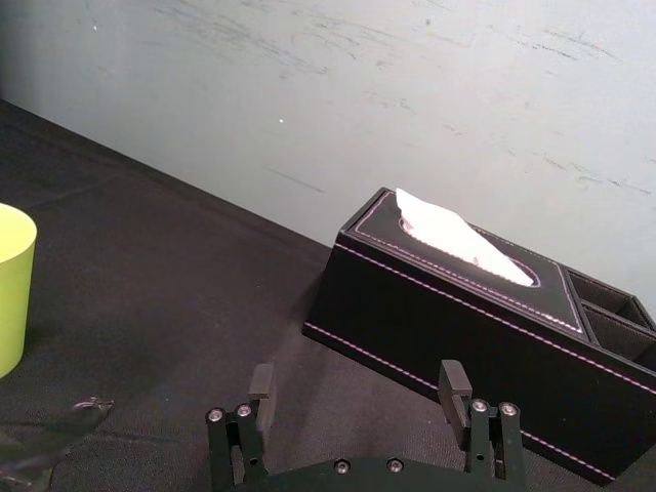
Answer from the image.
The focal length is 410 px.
**From this vantage point, how far off is the spot at pixel <218, 451>? (Unit: metres)**
Roughly 0.143 metres from the viewpoint.

**The spot at pixel <582, 98>: more than 1 metre from the lens or not? Answer yes or no.**
No

**How far from the spot at pixel <117, 278> is the spot at pixel <218, 451>? (Unit: metres)**
It's about 0.210 metres.

**Tell me the distance from the viewpoint to the spot at pixel <183, 93>. (Unit: metres)**
The camera is 0.733 metres from the spot at pixel <183, 93>.

**distance camera the spot at pixel <587, 224>
(Unit: metres)**
The camera is 0.584 metres from the spot at pixel <587, 224>.

**Now find how far the spot at pixel <454, 338> is from the spot at pixel <587, 224>. (Unit: metres)**
I'd say 0.438 metres.

**camera to the spot at pixel <117, 278> distance pls
(Unit: metres)**
The spot at pixel <117, 278> sits about 0.306 metres away.

**How far is the spot at pixel <454, 338> from where the picture was taken? (Unit: metres)**
The spot at pixel <454, 338> sits about 0.271 metres away.

